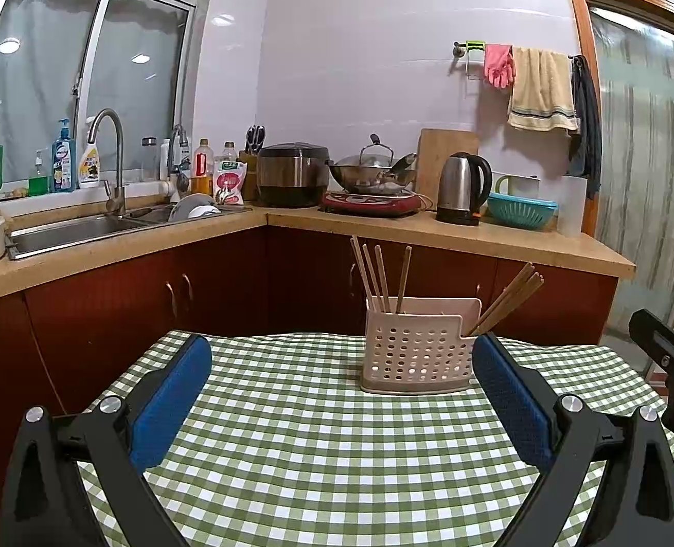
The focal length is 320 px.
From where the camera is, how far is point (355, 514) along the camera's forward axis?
0.27 m

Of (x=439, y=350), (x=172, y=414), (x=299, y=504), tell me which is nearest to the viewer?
(x=172, y=414)

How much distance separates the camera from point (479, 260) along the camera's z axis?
0.77m

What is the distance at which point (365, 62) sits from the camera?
1.26 meters

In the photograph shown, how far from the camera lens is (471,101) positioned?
3.665 ft

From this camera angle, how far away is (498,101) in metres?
1.06

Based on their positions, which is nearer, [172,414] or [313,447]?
[172,414]

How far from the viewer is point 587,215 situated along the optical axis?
3.224ft

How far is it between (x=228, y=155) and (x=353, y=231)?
2.350 ft

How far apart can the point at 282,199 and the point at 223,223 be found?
1.071 ft

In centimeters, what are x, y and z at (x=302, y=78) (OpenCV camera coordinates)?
(-18.7, -101.0, 142.6)

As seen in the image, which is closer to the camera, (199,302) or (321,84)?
(199,302)

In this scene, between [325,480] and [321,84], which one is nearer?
[325,480]

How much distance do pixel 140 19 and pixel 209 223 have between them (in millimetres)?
1279

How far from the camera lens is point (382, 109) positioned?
4.268 feet

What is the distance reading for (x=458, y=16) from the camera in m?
1.00

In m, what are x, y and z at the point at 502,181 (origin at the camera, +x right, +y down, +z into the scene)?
(0.599, -0.323, 0.999)

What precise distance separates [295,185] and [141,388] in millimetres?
1098

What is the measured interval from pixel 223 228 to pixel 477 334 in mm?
705

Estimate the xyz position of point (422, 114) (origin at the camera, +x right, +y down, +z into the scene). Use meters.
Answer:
(0.374, -0.691, 1.231)

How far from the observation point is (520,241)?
76.0cm

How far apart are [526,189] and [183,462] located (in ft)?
3.93

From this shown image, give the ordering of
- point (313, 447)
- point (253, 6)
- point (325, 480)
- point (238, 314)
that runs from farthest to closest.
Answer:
point (253, 6) → point (238, 314) → point (313, 447) → point (325, 480)
